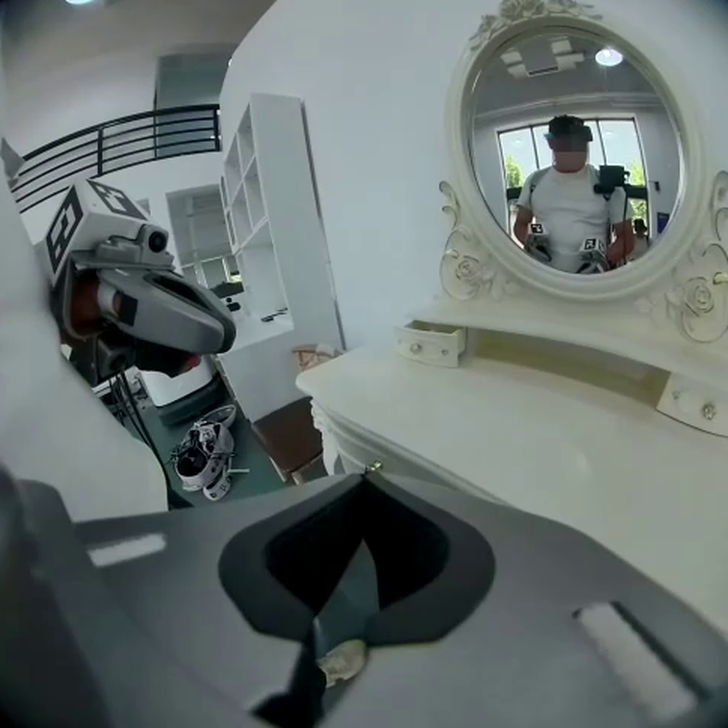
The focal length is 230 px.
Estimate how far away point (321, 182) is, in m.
0.92
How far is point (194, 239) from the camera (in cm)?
306.6
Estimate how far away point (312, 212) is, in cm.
98.9
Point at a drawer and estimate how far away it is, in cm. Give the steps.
Location: (421, 342)
Endpoints: (427, 363), (433, 326)
Span in the image = √((433 − 427)² + (363 − 326)²) = 37 px
True span ≈ 8.9 cm
Distance from the camera = focal length × true span ÷ span in the image = 230 × 8.9 ÷ 37 = 55.3 cm
